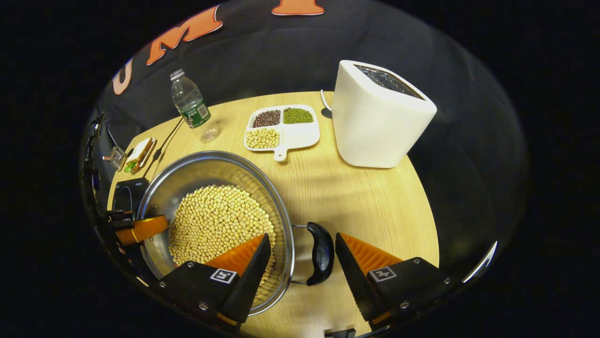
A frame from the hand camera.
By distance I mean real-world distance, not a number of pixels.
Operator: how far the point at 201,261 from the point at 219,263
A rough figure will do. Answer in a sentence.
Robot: The distance is about 0.16m.
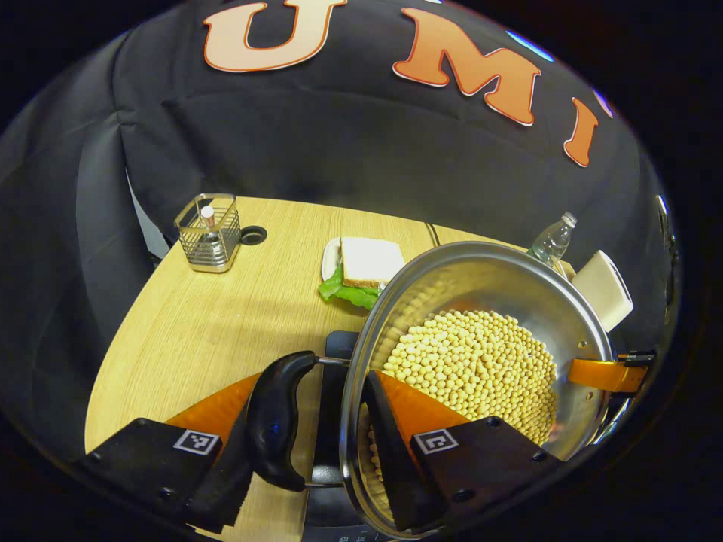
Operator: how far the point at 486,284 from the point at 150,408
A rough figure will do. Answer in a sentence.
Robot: The distance is about 0.37m.
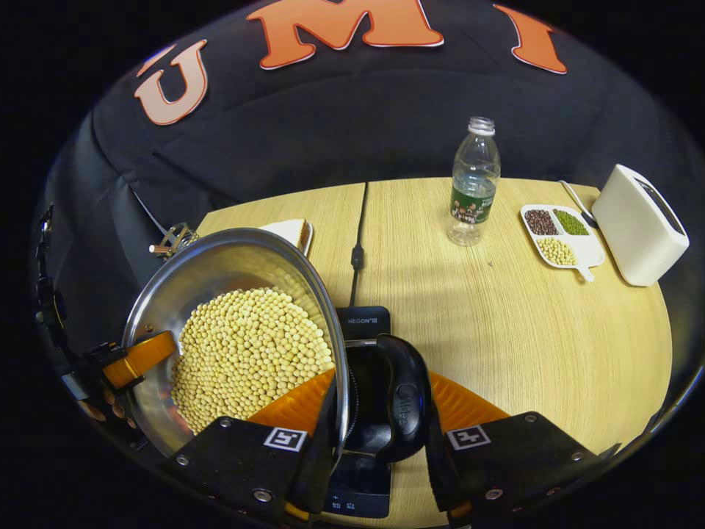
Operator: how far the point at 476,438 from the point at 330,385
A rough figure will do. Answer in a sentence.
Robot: The distance is about 0.08m.
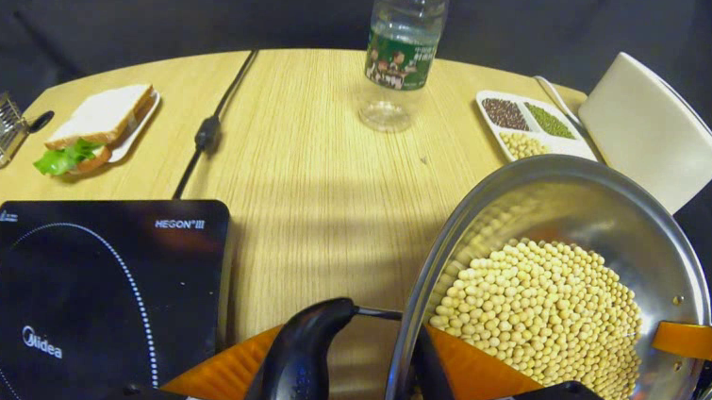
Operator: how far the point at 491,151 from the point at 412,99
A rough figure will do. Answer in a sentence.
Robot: The distance is about 0.10m.
